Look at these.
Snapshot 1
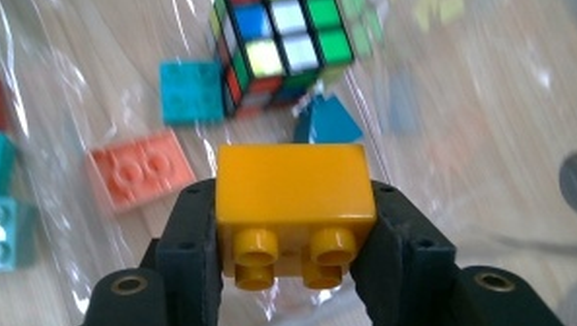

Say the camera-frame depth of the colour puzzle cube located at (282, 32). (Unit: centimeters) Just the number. 20.2
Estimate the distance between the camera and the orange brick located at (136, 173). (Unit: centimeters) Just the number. 19.9
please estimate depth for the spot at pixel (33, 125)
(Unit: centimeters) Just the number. 21.1
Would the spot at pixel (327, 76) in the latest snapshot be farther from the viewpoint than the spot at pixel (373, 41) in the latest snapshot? no
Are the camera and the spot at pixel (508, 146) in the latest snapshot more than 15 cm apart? yes
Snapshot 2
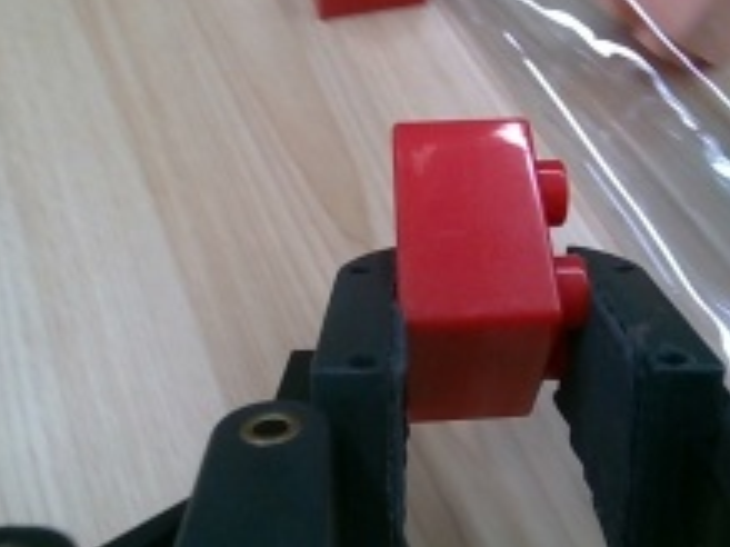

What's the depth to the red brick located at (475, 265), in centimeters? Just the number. 8.7
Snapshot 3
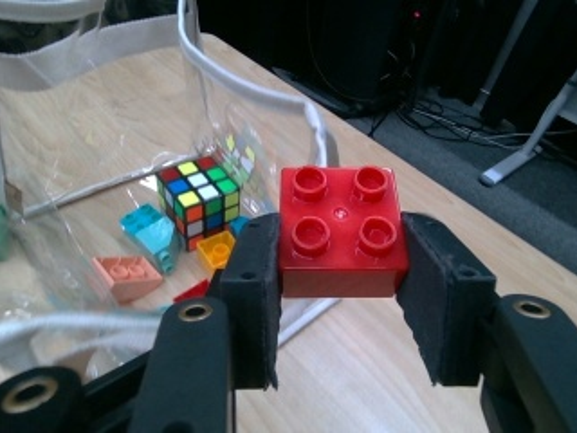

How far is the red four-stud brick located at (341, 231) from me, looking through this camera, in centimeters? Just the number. 10.0
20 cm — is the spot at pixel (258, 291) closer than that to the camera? yes
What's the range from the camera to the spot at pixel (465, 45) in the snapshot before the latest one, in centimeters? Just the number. 19.3
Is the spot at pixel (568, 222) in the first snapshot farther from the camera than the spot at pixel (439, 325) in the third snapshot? yes
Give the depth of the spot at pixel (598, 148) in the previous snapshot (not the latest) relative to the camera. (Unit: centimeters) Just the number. 17.4
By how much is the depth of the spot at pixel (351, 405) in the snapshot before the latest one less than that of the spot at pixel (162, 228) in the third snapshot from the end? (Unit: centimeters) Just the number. 14.8
